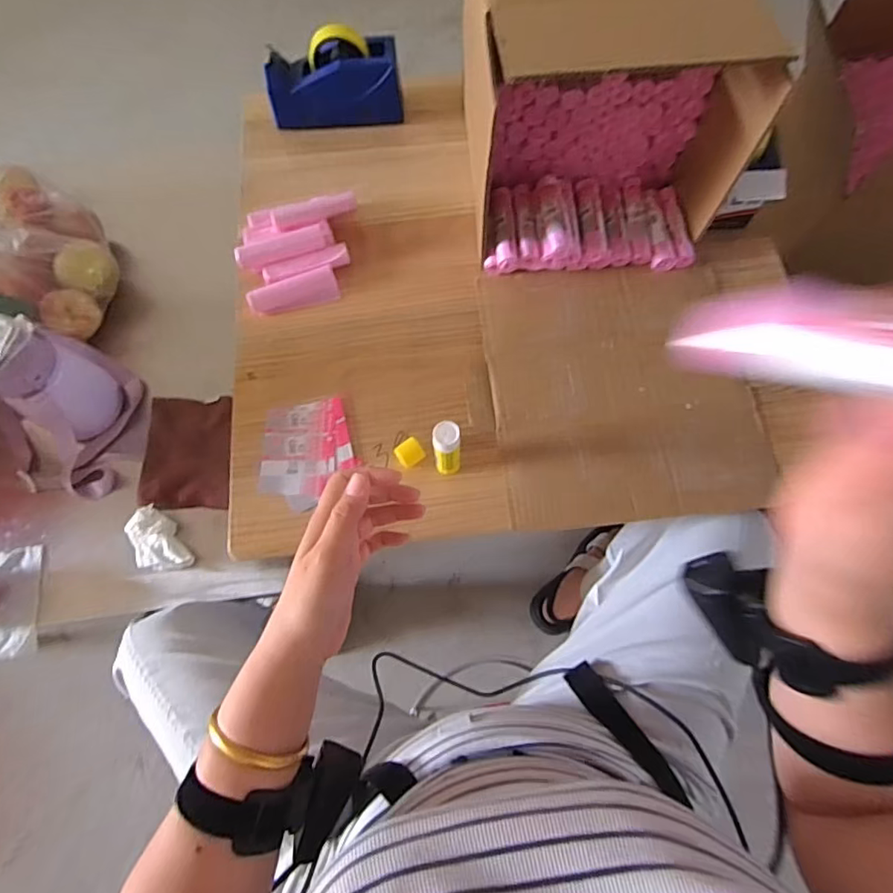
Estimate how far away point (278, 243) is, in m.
0.729
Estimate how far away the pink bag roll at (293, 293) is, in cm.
74.4
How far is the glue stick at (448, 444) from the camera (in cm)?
62.0
